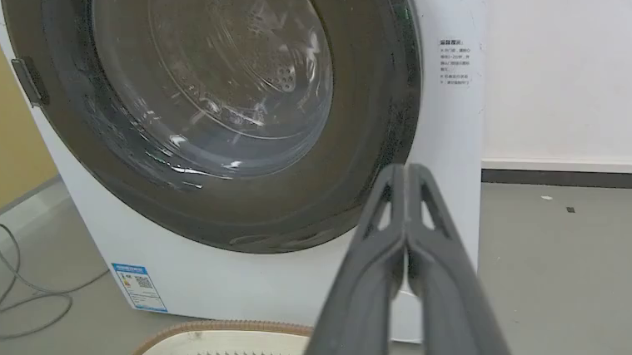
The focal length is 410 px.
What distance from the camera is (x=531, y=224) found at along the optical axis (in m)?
0.85

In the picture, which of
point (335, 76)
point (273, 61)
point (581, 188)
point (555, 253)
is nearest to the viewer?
point (335, 76)

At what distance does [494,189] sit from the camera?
97.9cm

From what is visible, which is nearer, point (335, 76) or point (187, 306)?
point (335, 76)

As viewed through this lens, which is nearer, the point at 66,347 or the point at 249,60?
the point at 249,60

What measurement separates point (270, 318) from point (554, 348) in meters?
0.46

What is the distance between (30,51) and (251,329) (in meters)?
0.43

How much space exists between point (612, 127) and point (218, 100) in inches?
32.88

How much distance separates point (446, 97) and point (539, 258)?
53.1 centimetres

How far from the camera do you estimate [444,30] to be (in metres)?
0.37

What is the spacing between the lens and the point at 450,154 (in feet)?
1.44

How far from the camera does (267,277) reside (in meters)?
0.65

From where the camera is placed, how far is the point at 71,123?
0.57 m

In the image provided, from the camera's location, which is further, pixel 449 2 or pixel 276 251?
pixel 276 251

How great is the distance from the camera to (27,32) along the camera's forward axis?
0.52m

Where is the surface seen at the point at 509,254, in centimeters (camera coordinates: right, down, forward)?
(39.3, 16.2, 78.8)

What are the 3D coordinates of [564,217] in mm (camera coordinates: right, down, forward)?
(559, 94, 843)

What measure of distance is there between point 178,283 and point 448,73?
568mm

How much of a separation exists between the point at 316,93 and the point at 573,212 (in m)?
0.70

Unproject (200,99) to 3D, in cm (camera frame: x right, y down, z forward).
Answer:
(-15.3, -10.7, 58.7)

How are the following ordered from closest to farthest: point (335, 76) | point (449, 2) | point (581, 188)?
point (449, 2)
point (335, 76)
point (581, 188)

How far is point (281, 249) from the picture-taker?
0.55 m

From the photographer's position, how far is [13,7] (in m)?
0.51
